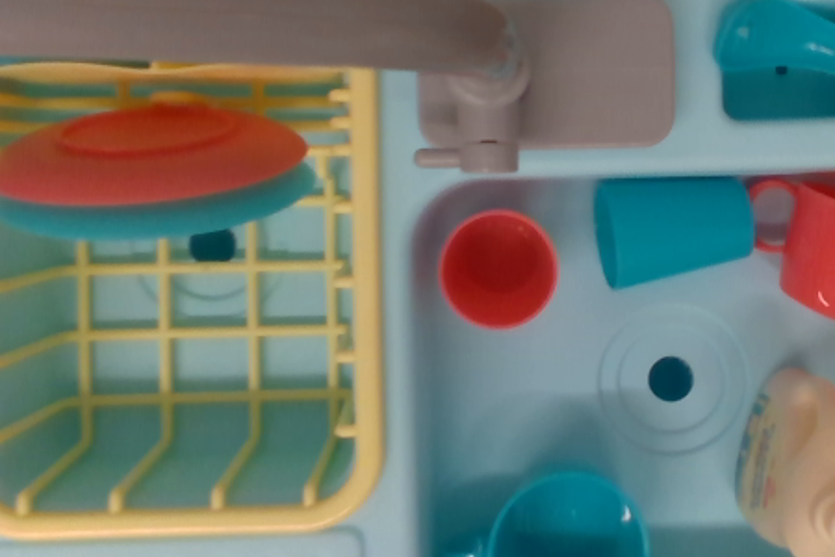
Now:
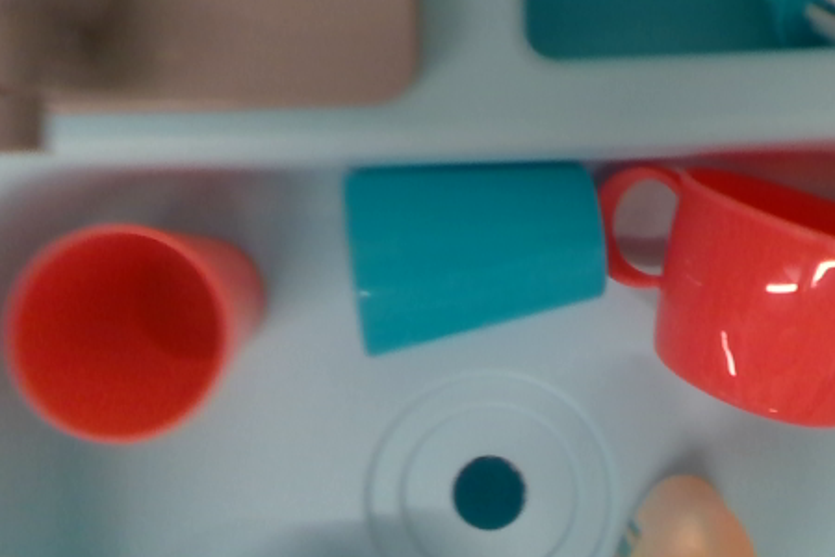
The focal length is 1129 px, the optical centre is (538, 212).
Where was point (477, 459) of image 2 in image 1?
[663, 358]
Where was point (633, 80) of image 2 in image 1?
[782, 133]
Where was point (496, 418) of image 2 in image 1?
[675, 333]
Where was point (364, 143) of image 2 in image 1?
[634, 166]
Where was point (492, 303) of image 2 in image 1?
[687, 259]
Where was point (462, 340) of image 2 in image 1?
[656, 285]
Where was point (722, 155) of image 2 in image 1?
[824, 173]
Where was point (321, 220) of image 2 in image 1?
[574, 210]
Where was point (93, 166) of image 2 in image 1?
[485, 178]
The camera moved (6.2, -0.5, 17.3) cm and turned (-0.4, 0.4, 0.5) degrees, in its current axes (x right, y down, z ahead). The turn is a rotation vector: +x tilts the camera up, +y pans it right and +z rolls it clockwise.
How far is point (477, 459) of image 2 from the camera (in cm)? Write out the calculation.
In image 1: (663, 358)
Lens distortion: small
Without the rotation = (663, 358) rotated by (0.4, -0.4, -0.5) degrees = (656, 349)
Parallax in x = 656 - 477 = 179 px
Pixels from centre = 656 - 538 = 118 px
Depth = (focal length * move right - pixels from centre * move ahead) / parallax = (1129 * 6.2 - 118 * 17.3) / 179 = (6999.8 - 2041.4) / 179 = 4958.4 / 179 = 27.7 cm
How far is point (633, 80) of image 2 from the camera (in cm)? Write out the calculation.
In image 1: (782, 133)
Lens distortion: small
Without the rotation = (782, 133) rotated by (0.4, -0.4, -0.5) degrees = (773, 123)
Parallax in x = 773 - 633 = 140 px
Pixels from centre = 773 - 538 = 235 px
Depth = (focal length * move right - pixels from centre * move ahead) / parallax = (1129 * 6.2 - 235 * 17.3) / 140 = (6999.8 - 4065.5) / 140 = 2934.3 / 140 = 21.0 cm
